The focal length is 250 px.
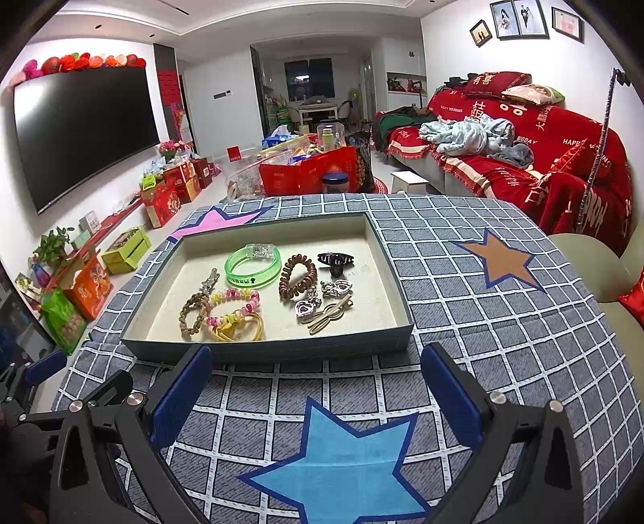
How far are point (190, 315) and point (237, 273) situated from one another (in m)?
0.084

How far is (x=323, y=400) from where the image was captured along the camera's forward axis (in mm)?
179

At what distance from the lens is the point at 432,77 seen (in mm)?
2302

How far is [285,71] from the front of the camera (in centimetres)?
408.6

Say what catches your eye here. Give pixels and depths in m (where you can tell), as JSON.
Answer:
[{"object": "tray", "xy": [265, 352], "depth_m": 0.194}, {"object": "large black wall television", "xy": [81, 136]}, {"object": "red-covered sofa", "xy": [555, 161]}, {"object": "crumpled pale-blue garment", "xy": [467, 134], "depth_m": 1.072}]

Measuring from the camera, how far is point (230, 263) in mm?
313

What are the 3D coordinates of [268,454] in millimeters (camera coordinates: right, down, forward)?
(-34, 130, 145)

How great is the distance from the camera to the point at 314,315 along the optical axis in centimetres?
24.3

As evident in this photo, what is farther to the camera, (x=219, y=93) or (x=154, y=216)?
(x=219, y=93)

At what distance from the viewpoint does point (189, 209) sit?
2154 millimetres

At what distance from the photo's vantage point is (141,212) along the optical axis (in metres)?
1.785

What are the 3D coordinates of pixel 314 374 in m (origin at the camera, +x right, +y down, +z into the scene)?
(-0.001, 0.083, 0.198)

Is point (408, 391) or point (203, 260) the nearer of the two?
point (408, 391)

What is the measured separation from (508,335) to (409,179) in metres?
1.633

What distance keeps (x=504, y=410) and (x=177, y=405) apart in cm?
10.3

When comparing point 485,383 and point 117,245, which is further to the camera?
point 117,245

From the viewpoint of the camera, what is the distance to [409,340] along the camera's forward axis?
8.31 inches

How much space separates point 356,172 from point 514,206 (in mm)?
609
